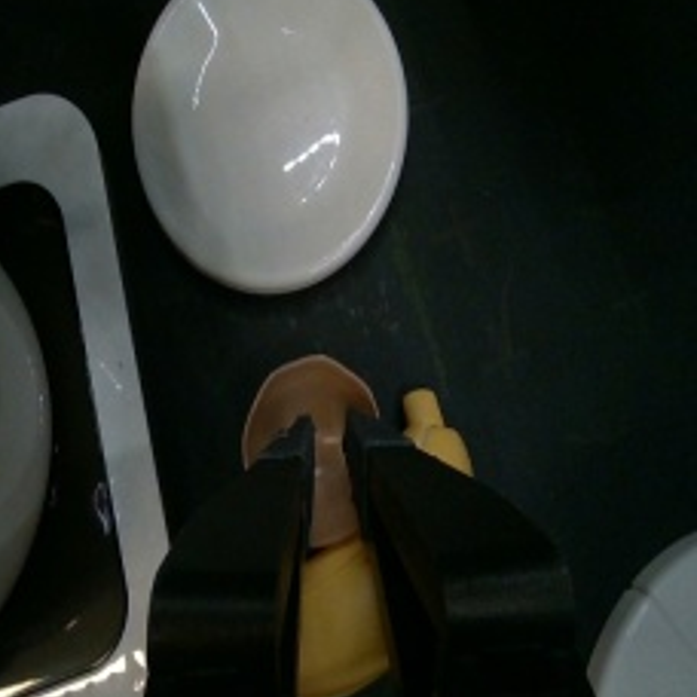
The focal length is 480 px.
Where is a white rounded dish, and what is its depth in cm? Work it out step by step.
Pixel: (270, 126)
Edge pixels: (136, 140), (405, 140)
Size in the image = 405 − 136 = 269 px
Real size ≈ 9.6 cm
Depth = focal length × real size ÷ size in the image = 480 × 9.6 ÷ 269 = 17.1 cm
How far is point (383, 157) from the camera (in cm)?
17.2
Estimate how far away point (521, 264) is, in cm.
17.8
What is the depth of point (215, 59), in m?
0.18
